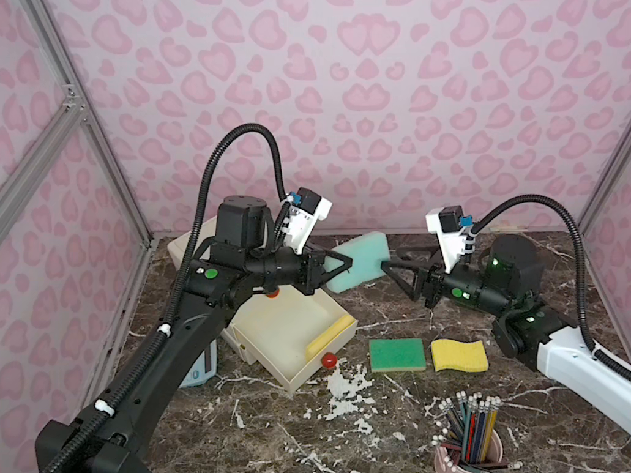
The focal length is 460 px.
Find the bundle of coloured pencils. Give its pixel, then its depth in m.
(465, 424), 0.777 m
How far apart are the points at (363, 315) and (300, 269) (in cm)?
43.6
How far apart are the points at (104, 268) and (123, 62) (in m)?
0.471
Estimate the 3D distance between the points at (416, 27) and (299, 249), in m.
0.537
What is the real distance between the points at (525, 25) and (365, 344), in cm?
71.6
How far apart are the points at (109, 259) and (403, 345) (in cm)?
73.5
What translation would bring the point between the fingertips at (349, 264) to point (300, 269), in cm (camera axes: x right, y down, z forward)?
-7.2, 0.8, -7.3
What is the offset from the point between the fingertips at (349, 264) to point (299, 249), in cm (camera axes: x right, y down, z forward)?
-7.3, -2.0, -7.7
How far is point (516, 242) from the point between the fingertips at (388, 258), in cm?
20.4
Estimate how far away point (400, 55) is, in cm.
92.5
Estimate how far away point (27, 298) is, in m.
0.838
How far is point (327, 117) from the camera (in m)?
1.026
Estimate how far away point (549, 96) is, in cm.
98.4
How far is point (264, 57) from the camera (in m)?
0.929
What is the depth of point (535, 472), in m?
0.839
